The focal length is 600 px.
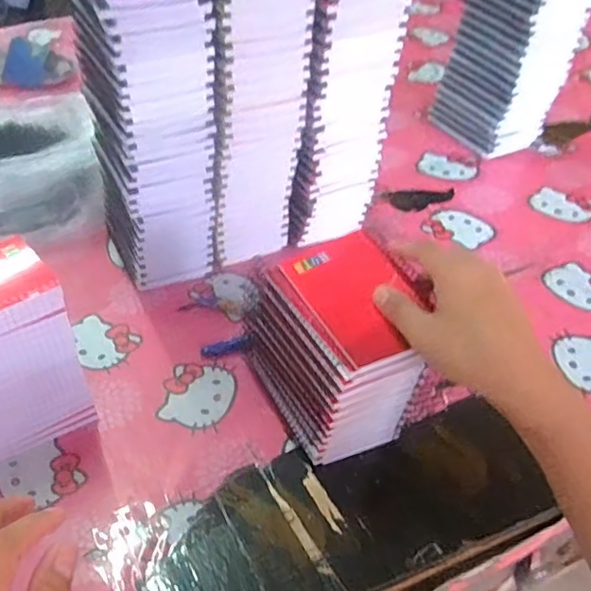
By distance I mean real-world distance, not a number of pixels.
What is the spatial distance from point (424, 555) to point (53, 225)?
55.6 centimetres

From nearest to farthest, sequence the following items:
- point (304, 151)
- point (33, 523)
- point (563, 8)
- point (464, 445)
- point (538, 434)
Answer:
1. point (33, 523)
2. point (538, 434)
3. point (464, 445)
4. point (304, 151)
5. point (563, 8)

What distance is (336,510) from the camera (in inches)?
19.65

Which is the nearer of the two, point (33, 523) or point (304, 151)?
point (33, 523)

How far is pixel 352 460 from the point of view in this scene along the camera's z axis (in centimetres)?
54.4

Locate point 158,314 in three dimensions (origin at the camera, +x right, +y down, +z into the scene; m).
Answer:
(-0.155, 0.024, 0.659)

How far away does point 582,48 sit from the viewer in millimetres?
1324

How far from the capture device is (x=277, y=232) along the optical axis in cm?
75.0

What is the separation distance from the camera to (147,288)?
0.694 meters

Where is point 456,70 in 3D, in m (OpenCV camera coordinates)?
(0.216, -0.304, 1.004)

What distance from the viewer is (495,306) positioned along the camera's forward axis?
43.2 cm

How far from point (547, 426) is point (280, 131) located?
0.404 meters

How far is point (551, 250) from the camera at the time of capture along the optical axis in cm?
82.8

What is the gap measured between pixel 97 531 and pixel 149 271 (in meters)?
0.319

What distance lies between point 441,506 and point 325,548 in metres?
0.112

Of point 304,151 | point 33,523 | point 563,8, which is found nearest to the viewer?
point 33,523

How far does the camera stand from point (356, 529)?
1.600 feet

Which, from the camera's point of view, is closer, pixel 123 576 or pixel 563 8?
pixel 123 576

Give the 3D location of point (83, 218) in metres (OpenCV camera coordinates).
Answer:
(-0.262, -0.089, 0.732)

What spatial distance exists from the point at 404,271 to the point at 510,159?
541mm

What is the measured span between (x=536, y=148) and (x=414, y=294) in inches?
24.03

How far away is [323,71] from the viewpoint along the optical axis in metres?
0.651
